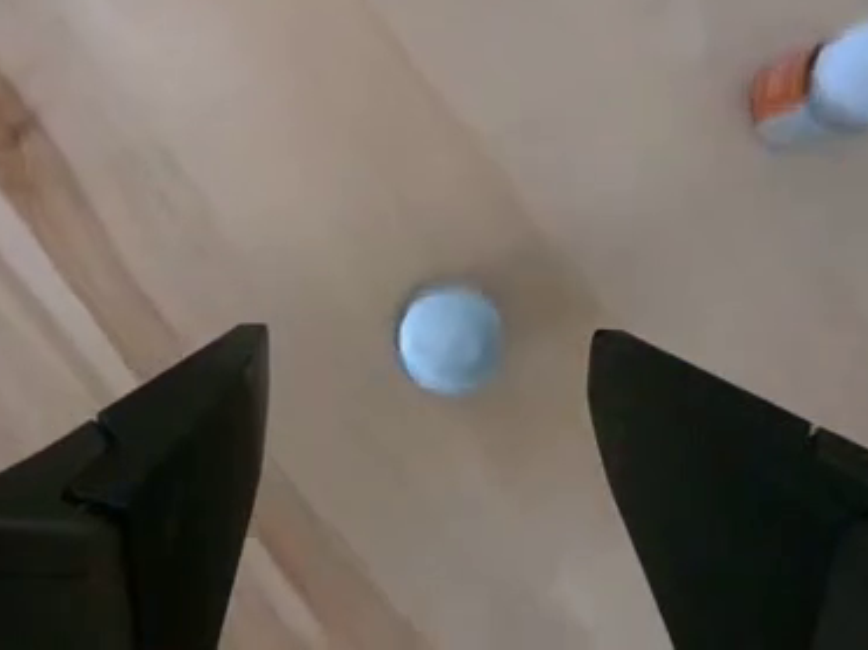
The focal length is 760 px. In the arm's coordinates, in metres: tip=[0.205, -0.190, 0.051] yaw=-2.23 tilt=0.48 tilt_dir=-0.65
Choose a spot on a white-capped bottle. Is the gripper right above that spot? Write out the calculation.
White-capped bottle: at (850, 85)
Going straight down, the gripper lands at: (436, 363)
Error right in the image ~ 0.073 m
Error up in the image ~ 0.048 m
Image right, in the arm's axes = (cos(yaw), sin(yaw)) = (cos(-2.23), sin(-2.23)) = (-0.612, -0.790)
Image up, in the arm's axes = (-sin(yaw), cos(yaw)) = (0.790, -0.612)
Move = error right * image right + error up * image up = 0.073 * (-0.612, -0.790) + 0.048 * (0.790, -0.612) = (-0.007, -0.087) m
Goal = tip + move = (0.205, -0.190) + (-0.007, -0.087) = (0.198, -0.277) m
Distance to move = sqrt((-0.007)**2 + (-0.087)**2) = 0.087 m
Lined up (within 0.02 m)? 0.087 >= 0.02, so no
